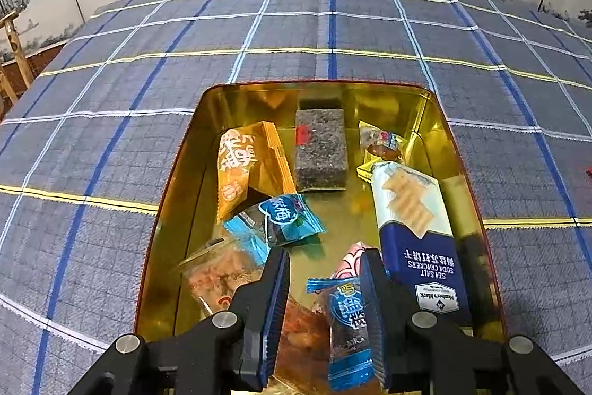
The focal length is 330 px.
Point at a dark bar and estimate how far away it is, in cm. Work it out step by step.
Pixel: (321, 148)
Opposite edges: (295, 146), (347, 145)
Span in the image = √((347 - 295)² + (146 - 145)²) = 52 px
Actual span ≈ 3.5 cm
Depth = focal length · actual span / span in the image = 330 · 3.5 / 52 = 22.2 cm
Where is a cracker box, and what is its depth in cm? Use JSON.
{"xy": [420, 233], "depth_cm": 18.1}
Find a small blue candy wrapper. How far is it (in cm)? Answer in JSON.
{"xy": [346, 331], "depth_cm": 13.4}
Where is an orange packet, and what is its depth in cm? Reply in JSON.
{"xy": [245, 164], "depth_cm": 20.2}
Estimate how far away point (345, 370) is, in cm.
12.3
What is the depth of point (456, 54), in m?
0.367
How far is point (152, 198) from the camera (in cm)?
22.6
